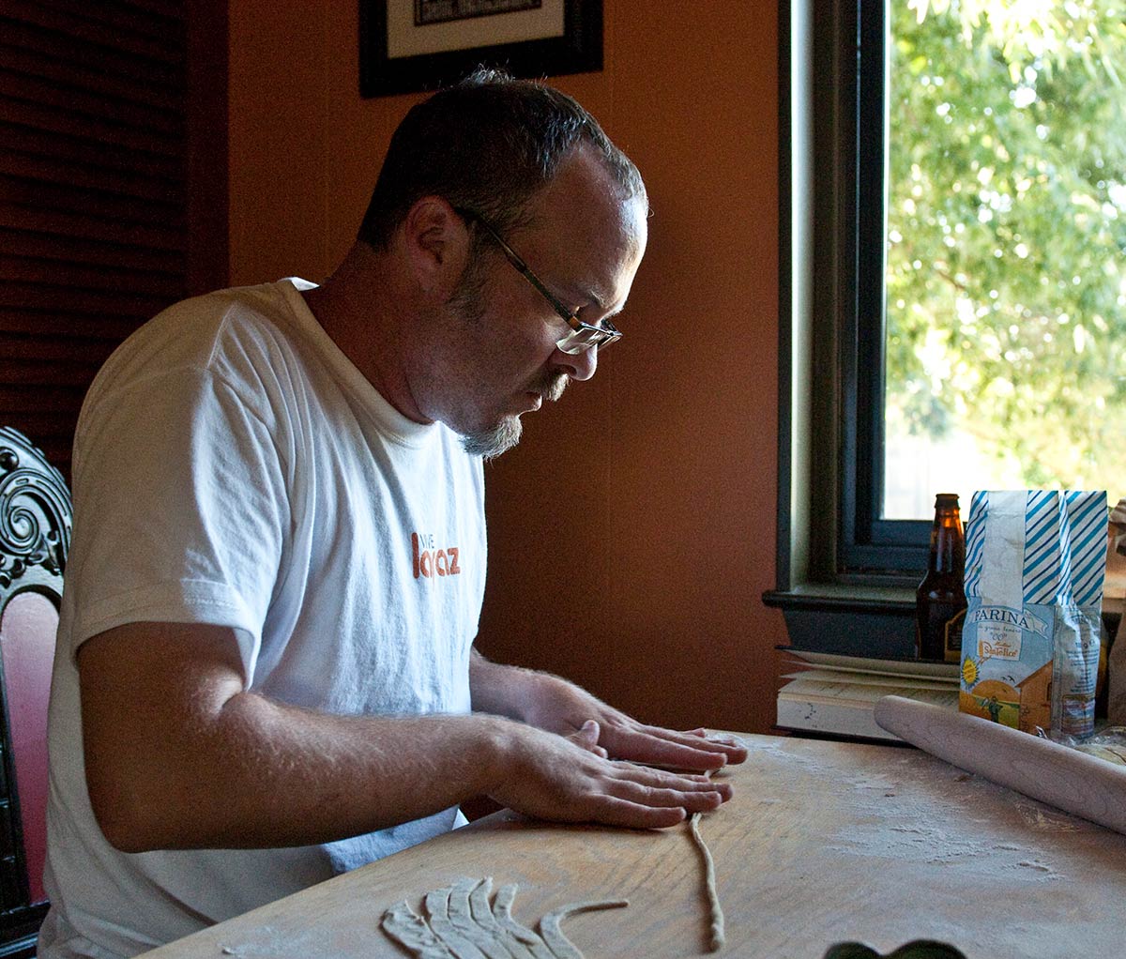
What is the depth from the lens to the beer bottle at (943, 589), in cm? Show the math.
Opposite edges: (941, 493), (940, 662)
True size parallel to the image plane ≈ 23.4 cm
Size in pixels = √((941 - 940)² + (662 - 493)²) = 169 px
Focal length ≈ 1180 px
Depth = focal length · true size / size in pixels = 1180 · 23.4 / 169 = 163.4 cm
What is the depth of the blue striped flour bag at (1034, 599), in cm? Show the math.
Opposite edges: (1039, 491), (1022, 731)
True size parallel to the image plane ≈ 27.3 cm
Size in pixels = √((1039 - 1022)² + (731 - 491)²) = 241 px
Depth = focal length · true size / size in pixels = 1180 · 27.3 / 241 = 133.7 cm
